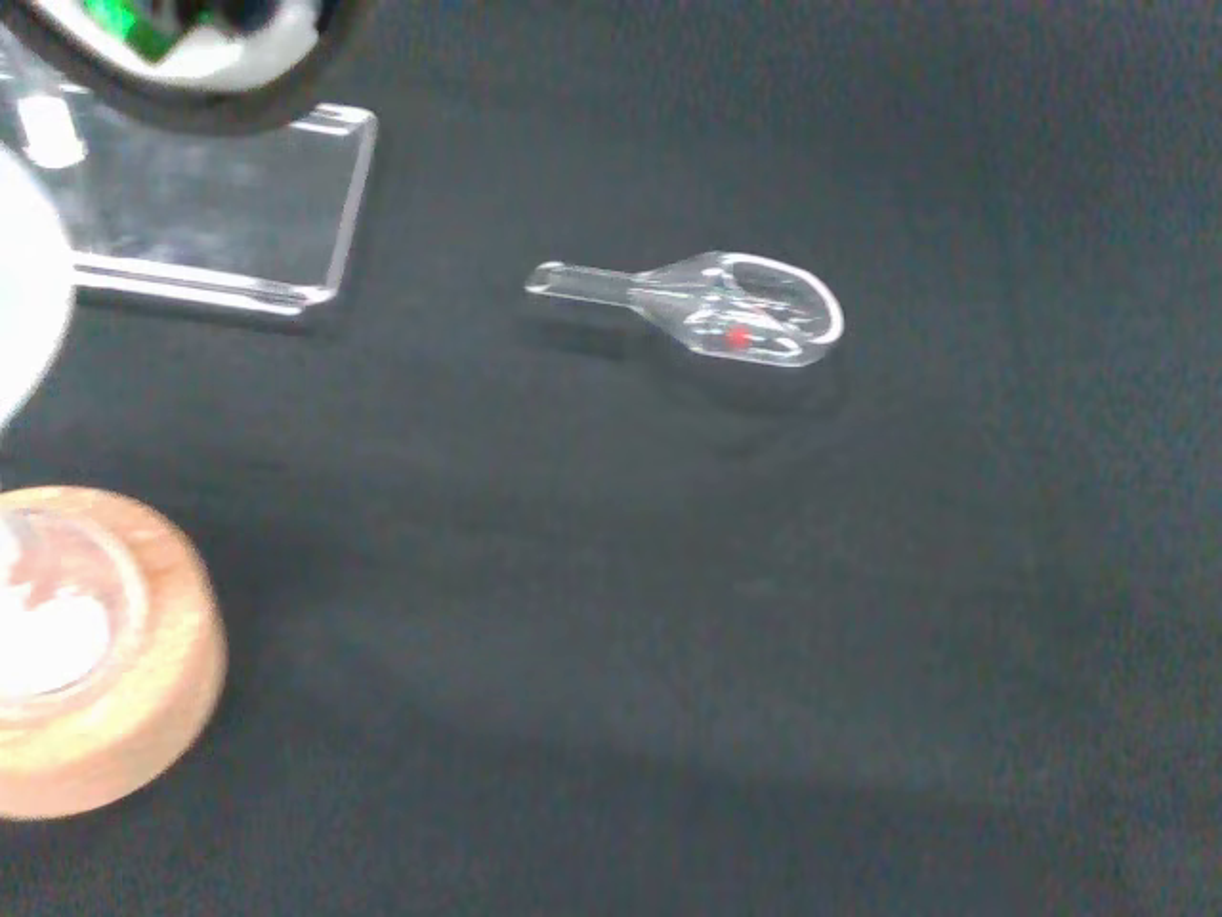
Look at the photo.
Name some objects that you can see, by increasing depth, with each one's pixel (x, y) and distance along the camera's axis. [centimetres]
- round wooden base: [94, 744], 27.0 cm
- clear plastic tray: [260, 228], 40.7 cm
- clear plastic scoop: [749, 308], 40.8 cm

